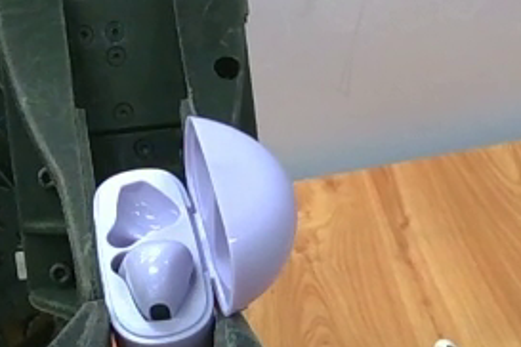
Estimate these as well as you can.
(1) how wide the small purple earbud at 157,269 is?
Solution: 1.3 cm
(2) Tell me how far it is between the lilac charging case at 229,214 and the small purple earbud at 157,269.
Solution: 1.7 cm
